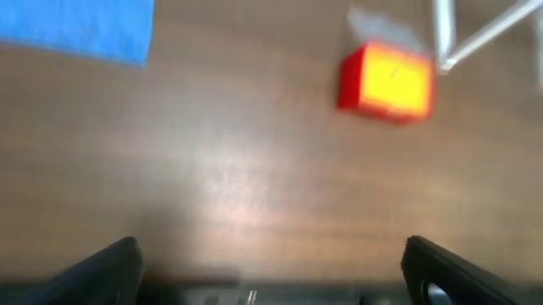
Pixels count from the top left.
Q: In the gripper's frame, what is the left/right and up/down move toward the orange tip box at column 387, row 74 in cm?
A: 14.5 centimetres right / 0.3 centimetres up.
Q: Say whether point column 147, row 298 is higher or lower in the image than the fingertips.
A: Lower.
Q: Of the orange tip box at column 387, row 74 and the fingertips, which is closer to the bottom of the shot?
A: The fingertips.
